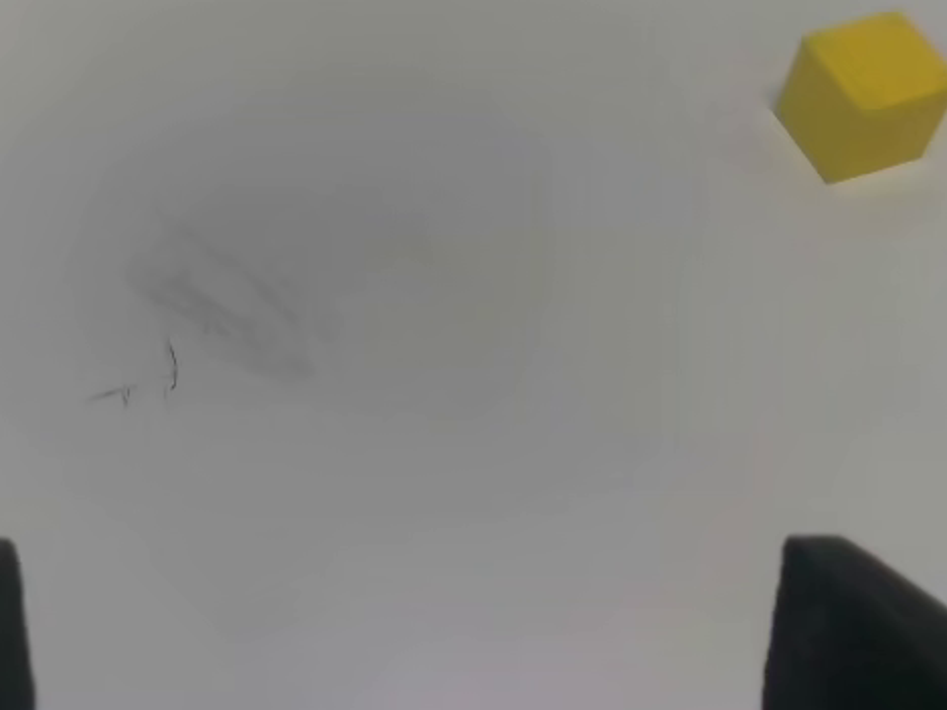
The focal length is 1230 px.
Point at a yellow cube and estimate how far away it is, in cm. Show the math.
Location: (871, 90)
Opposite edges: (846, 25), (888, 167)
Size in pixels = √((888 − 846)² + (167 − 25)²) = 148 px
Actual size ≈ 4.6 cm
Distance = focal length × actual size ÷ size in pixels = 1230 × 4.6 ÷ 148 = 38.2 cm
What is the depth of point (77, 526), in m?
0.33
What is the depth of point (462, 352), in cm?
36.1
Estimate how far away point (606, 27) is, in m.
0.43
